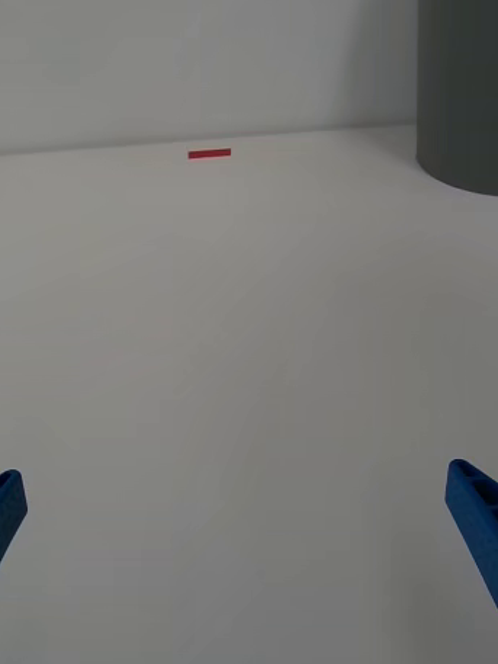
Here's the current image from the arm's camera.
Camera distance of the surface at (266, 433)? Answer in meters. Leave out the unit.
0.306
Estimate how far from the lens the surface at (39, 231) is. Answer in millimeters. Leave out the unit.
488
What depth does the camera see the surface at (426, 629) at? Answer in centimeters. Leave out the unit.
22.7
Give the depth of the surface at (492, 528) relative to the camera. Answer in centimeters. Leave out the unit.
12.5
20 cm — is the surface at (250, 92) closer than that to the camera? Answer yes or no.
no
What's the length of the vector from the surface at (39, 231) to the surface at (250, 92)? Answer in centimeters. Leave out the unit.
27.5
